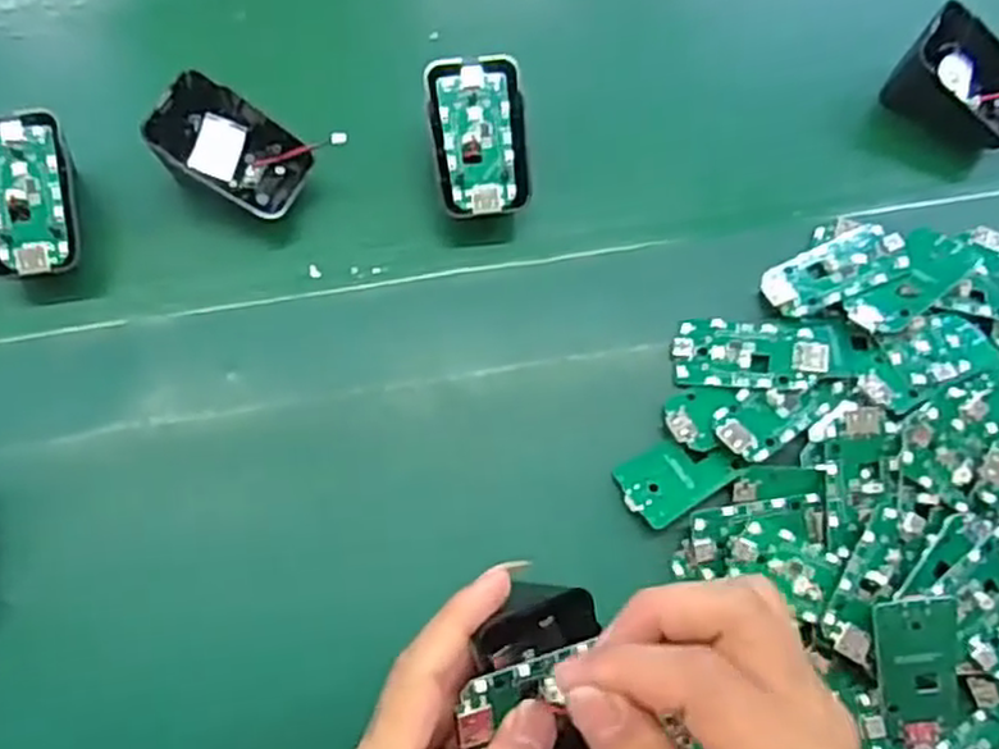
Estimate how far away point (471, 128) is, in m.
0.388
